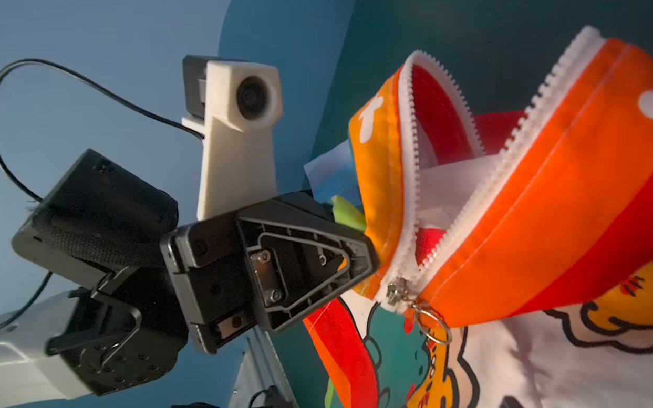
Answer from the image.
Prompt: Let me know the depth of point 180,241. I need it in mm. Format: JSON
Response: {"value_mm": 180}

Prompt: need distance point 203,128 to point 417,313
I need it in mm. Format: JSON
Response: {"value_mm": 142}

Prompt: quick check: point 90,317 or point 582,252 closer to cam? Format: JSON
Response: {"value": "point 582,252"}

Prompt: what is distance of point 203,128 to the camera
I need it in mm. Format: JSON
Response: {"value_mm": 202}

